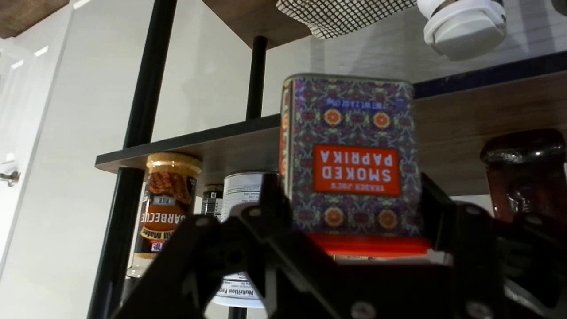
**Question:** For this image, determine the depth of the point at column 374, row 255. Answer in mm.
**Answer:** 123mm

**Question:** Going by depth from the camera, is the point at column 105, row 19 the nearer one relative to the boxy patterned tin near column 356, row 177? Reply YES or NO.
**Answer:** NO

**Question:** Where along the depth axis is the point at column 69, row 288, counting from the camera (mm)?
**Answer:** 952mm

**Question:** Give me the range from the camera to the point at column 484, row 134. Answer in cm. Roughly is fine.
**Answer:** 25cm

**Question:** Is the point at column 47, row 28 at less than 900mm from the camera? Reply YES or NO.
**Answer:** NO

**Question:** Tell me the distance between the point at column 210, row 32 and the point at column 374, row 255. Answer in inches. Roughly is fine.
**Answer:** 41in

